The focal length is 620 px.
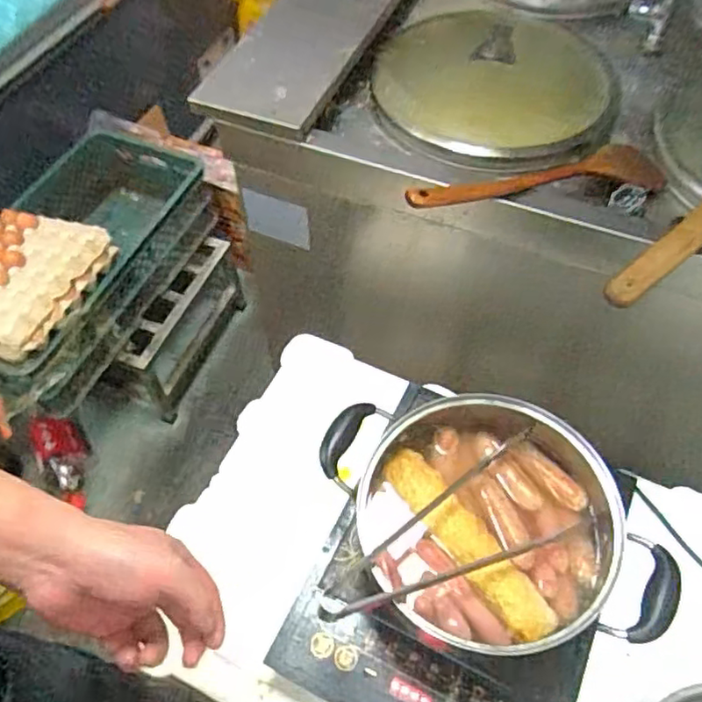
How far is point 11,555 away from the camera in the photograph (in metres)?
0.383

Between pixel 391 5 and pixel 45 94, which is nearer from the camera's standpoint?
pixel 391 5

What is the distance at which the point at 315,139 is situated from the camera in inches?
29.77

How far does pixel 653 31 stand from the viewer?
0.869 m

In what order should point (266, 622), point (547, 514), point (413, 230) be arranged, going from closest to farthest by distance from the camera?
point (547, 514), point (266, 622), point (413, 230)

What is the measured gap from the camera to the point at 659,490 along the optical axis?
74.5cm

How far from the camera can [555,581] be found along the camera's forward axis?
584 millimetres

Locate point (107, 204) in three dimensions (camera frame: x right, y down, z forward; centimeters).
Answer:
(-65.1, -39.1, 166.3)

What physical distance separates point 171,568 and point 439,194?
44.6 cm

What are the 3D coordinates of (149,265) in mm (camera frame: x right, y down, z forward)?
(-467, -199, 1443)

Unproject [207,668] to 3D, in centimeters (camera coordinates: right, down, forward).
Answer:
(-15.0, 33.1, 64.9)

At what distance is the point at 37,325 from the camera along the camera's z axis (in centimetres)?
114.9

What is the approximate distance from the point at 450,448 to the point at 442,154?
36.8cm

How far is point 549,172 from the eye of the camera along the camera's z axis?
2.306ft

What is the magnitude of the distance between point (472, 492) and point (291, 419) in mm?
299

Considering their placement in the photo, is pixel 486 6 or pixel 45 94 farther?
pixel 45 94

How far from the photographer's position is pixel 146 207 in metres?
1.658

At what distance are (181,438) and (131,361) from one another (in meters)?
0.328

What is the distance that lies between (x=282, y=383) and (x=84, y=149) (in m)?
1.120

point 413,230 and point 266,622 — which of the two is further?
point 413,230

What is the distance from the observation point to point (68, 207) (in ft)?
5.431

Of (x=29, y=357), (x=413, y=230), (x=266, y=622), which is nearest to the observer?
(x=266, y=622)

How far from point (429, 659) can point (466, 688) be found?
41mm
